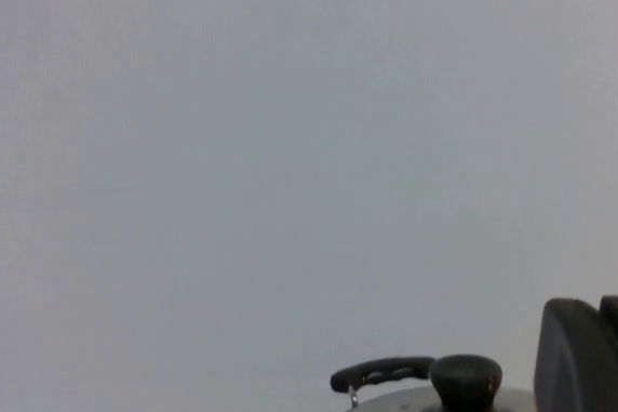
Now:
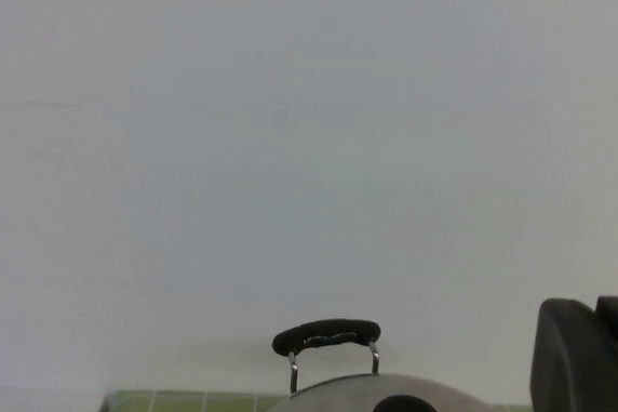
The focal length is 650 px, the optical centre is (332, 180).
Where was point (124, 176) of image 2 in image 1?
[172, 248]
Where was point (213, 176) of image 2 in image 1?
[253, 238]
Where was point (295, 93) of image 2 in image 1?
[320, 147]
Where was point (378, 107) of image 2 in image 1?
[396, 150]
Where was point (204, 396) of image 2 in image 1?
out of view
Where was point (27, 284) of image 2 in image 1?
[81, 375]
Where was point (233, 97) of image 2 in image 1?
[266, 159]
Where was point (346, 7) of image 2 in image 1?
[355, 63]
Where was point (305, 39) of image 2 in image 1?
[323, 96]
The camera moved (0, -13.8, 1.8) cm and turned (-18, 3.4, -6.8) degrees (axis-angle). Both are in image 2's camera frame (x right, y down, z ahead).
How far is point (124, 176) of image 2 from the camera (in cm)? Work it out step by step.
In image 1: (172, 248)
Lens distortion: small
Corrected for the turn = (172, 248) rotated by (18, -3.4, 6.8) degrees = (131, 18)
Shift in y = 18 - 176 = -158 px
Pixels from centre = 18 - 180 = -162 px
Depth = (focal length * move down - pixels from centre * move ahead) / shift = (650 * (-13.8) - (-162) * 1.8) / (-158) = (-8970 - (-291.6)) / (-158) = -8678.4 / (-158) = 54.9 cm
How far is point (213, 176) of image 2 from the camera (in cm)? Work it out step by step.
In image 1: (253, 238)
Lens distortion: small
Corrected for the turn = (253, 238) rotated by (18, -3.4, 6.8) degrees = (217, 18)
Shift in y = 18 - 176 = -158 px
Pixels from centre = 18 - 180 = -162 px
Depth = (focal length * move down - pixels from centre * move ahead) / shift = (650 * (-13.8) - (-162) * 1.8) / (-158) = (-8970 - (-291.6)) / (-158) = -8678.4 / (-158) = 54.9 cm
